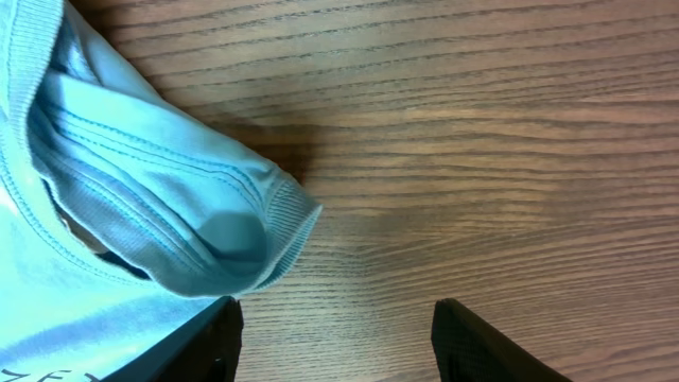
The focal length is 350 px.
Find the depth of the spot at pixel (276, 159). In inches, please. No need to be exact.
7 inches.
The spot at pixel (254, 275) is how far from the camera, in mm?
169 millimetres.
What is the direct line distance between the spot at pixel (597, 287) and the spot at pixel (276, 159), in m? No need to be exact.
0.21 metres.
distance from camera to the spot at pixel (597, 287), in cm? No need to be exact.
21 centimetres.
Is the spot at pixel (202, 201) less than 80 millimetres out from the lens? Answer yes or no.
No.
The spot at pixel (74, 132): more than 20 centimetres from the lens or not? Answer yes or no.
No.
